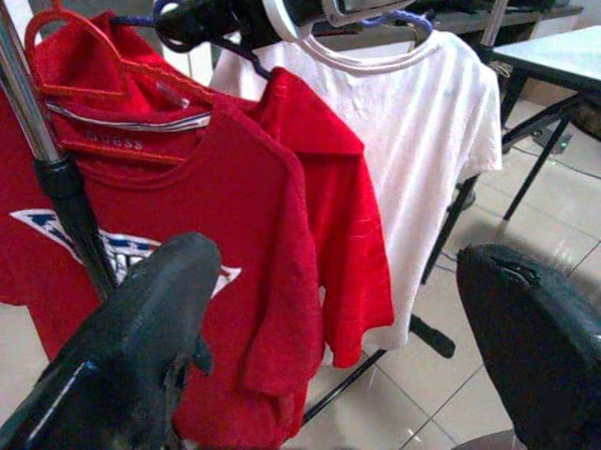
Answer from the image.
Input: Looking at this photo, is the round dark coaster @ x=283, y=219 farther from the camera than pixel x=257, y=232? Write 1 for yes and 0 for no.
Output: I can't tell, because I don't see any round dark coaster.
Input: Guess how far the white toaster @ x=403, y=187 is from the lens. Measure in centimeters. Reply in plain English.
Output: I don't see a white toaster.
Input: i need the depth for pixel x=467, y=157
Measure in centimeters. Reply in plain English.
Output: 56.4 cm or so.
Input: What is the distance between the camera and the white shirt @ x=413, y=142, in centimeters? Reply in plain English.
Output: Close to 55.4 cm.
